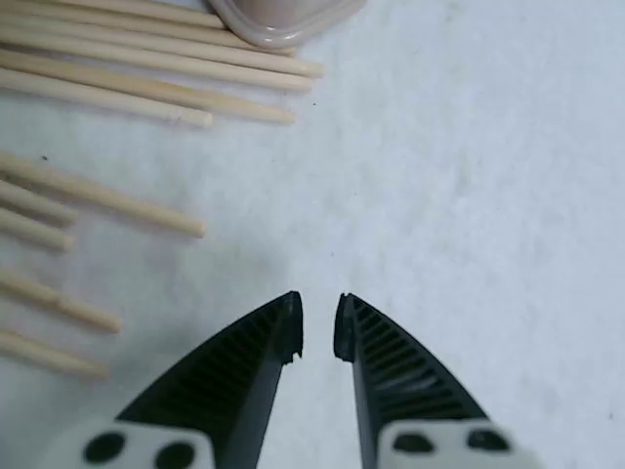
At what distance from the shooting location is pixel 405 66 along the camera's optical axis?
242 millimetres

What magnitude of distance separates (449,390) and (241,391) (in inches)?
1.69

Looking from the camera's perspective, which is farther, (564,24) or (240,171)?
(564,24)

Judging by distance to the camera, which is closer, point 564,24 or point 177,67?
point 177,67

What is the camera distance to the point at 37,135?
0.607 ft

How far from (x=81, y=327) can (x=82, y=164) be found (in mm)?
69

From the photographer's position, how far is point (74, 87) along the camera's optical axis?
187 millimetres

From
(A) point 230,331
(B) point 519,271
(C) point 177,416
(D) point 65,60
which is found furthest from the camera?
(B) point 519,271

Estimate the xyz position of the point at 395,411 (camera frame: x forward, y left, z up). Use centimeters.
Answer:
(8.6, -1.4, -3.5)

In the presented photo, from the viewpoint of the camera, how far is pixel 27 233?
17.8 centimetres

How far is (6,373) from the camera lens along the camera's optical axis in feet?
0.568

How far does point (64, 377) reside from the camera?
0.178 metres

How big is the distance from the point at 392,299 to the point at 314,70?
0.399 feet

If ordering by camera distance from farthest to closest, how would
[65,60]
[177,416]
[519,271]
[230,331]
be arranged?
1. [519,271]
2. [65,60]
3. [230,331]
4. [177,416]

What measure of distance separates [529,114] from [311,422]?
0.715 ft

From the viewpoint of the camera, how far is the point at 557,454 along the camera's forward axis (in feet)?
0.802

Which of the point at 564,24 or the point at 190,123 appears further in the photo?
the point at 564,24

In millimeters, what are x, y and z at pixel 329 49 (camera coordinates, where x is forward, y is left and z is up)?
(227, -4, 95)

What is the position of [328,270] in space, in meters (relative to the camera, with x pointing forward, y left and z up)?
(0.216, -0.003, -0.017)

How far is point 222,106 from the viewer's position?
20.4 cm

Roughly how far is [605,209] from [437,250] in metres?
0.128

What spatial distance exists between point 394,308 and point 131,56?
0.559ft

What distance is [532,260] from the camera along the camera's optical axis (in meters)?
0.257
